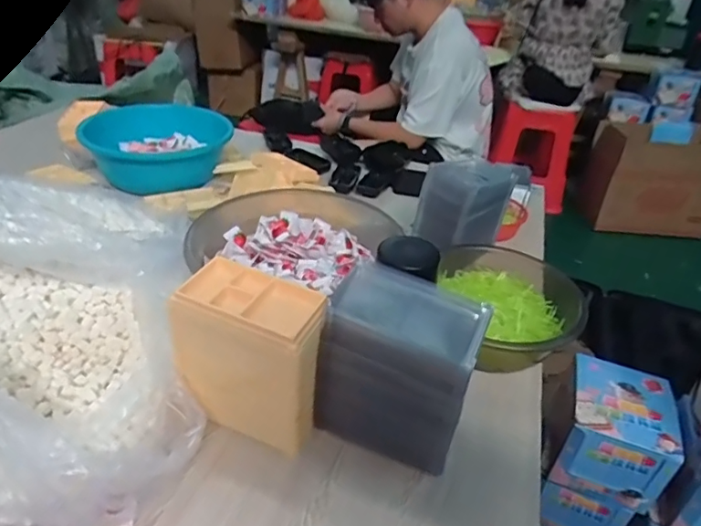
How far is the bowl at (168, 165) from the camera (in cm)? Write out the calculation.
Opposite edges: (76, 138), (233, 132)
True span ≈ 31.0 cm
Span in pixels = √((233 - 76)² + (138 - 132)²) = 157 px
Focal length ≈ 530 px
Distance from the camera = focal length × true span / span in pixels = 530 × 31.0 / 157 = 104.6 cm
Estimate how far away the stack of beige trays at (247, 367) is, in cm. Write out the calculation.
Opposite edges: (249, 267), (250, 437)
True span ≈ 17.1 cm
Span in pixels = √((250 - 249)² + (437 - 267)²) = 170 px
Distance from the camera = focal length × true span / span in pixels = 530 × 17.1 / 170 = 53.3 cm
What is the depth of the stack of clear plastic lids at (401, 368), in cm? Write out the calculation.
Opposite edges: (420, 278), (366, 447)
True span ≈ 17.9 cm
Span in pixels = √((420 - 366)² + (447 - 278)²) = 177 px
Distance from the camera = focal length × true span / span in pixels = 530 × 17.9 / 177 = 53.6 cm
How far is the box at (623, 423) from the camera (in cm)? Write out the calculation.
Opposite edges: (545, 415), (683, 462)
True span ≈ 22.7 cm
Span in pixels = √((683 - 545)² + (462 - 415)²) = 146 px
Distance from the camera = focal length × true span / span in pixels = 530 × 22.7 / 146 = 82.4 cm
